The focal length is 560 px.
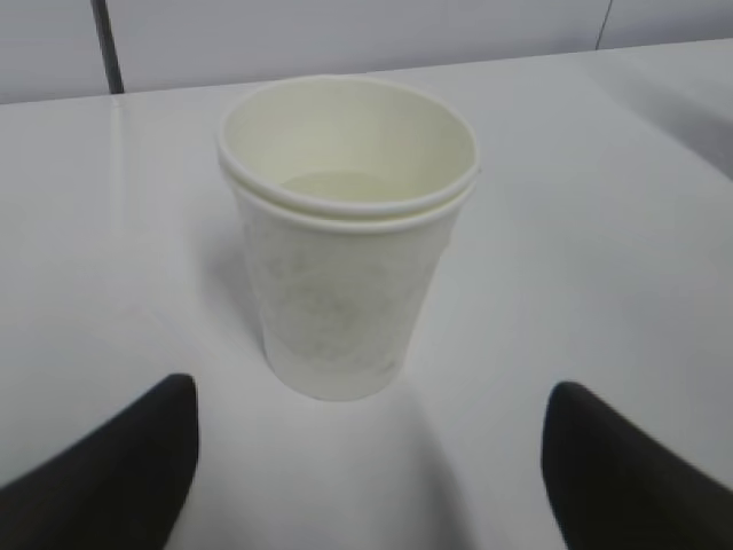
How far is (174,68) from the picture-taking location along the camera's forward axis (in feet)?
1.42

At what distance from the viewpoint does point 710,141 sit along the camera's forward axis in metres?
0.43

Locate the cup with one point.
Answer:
(346,245)

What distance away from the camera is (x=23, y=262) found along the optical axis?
0.27 metres

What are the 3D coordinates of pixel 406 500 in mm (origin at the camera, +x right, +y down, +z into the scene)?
(12, 82, 193)

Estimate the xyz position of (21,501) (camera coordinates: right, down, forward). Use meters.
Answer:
(-0.042, 0.029, 0.068)

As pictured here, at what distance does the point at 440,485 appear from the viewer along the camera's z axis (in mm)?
199

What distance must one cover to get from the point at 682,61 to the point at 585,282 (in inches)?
16.26

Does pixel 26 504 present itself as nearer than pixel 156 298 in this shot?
Yes

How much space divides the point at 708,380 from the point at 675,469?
0.20 metres

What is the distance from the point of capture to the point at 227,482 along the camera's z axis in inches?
7.63

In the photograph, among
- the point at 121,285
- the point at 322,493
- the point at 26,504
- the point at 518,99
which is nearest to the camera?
the point at 26,504

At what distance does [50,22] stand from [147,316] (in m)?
0.25

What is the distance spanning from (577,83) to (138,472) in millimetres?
500

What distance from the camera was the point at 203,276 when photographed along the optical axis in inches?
10.82

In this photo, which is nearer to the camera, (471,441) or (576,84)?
(471,441)

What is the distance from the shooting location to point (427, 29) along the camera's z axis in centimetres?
50.5

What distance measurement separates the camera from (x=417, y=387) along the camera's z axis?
229mm
